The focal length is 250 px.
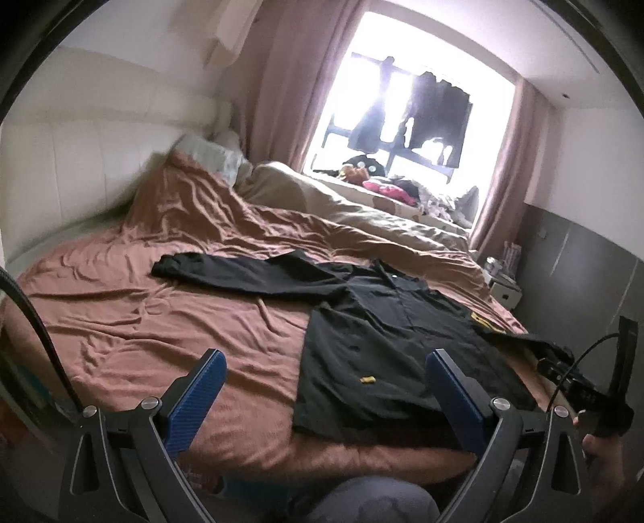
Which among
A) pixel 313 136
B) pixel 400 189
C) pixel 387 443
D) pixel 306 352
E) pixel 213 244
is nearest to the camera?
pixel 387 443

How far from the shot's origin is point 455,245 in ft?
4.289

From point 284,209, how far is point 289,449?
1005 millimetres

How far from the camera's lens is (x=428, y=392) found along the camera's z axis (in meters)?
0.390

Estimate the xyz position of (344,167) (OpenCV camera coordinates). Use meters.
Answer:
(0.186, -0.994, 2.066)

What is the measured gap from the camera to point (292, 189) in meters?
1.210

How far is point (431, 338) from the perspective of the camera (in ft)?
1.886

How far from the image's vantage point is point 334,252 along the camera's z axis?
97.0cm

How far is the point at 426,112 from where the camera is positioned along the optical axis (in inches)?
69.68

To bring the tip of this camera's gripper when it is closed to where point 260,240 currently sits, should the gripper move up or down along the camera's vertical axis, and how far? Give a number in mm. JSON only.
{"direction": "up", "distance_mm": 171}

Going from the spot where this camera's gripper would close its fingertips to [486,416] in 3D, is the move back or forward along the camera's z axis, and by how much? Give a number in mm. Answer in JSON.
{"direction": "back", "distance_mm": 66}

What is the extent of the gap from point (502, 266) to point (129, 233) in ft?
7.618

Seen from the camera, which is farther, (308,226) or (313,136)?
(313,136)

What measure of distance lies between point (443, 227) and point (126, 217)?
6.949 ft

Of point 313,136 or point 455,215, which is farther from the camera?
point 455,215

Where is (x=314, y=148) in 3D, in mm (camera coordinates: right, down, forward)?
(-73, -986, 1709)

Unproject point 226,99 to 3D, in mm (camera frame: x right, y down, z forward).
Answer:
(-714, -1313, 1370)

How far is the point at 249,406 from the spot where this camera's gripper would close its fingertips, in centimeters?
24.3

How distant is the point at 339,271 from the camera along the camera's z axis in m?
0.811

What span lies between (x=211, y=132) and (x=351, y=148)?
115.4cm

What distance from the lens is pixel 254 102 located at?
138.9 centimetres

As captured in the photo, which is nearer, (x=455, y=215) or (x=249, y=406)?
(x=249, y=406)

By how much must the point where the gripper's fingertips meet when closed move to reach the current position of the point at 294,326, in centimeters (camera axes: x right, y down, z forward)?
(-6.1, 6.6, 37.6)

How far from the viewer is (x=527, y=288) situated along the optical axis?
61.67 inches

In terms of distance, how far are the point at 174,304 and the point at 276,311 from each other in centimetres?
22.3

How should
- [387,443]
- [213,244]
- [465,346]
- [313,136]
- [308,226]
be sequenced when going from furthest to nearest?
[313,136]
[308,226]
[213,244]
[465,346]
[387,443]

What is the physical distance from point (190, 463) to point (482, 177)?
2631 millimetres
